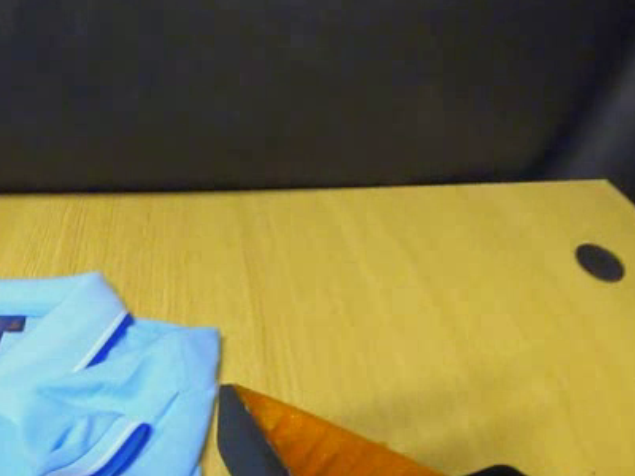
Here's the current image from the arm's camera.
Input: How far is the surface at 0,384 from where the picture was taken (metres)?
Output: Estimated at 0.227 m.
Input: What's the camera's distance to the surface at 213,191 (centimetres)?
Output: It's roughly 43.5 cm from the lens.
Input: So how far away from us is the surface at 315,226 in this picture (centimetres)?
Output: The depth is 41.4 cm.
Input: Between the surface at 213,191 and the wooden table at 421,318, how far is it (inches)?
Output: About 8.6 in, straight-line.
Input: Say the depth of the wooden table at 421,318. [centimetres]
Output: About 34.3 cm from the camera.
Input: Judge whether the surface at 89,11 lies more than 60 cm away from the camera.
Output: No.
